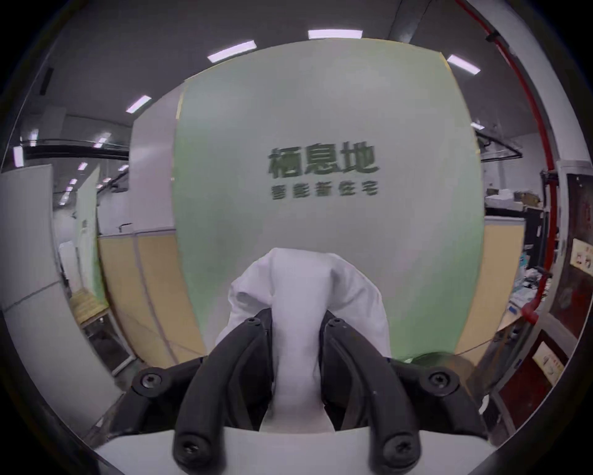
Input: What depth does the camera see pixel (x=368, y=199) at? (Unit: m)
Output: 0.438 m, roughly.
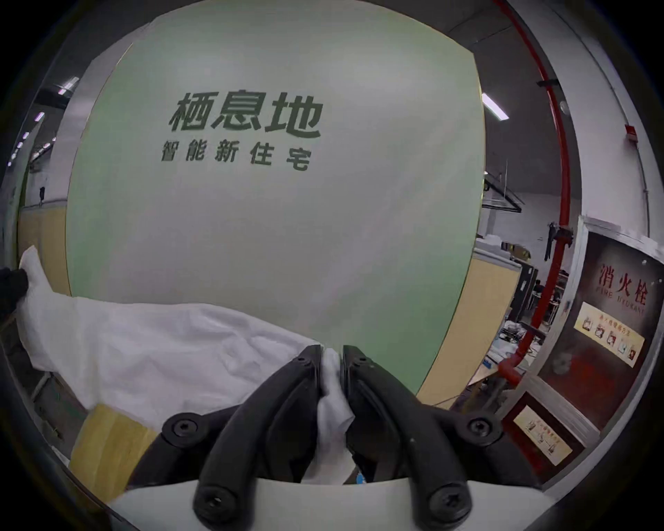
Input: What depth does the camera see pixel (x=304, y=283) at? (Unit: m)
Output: 0.351 m, roughly.
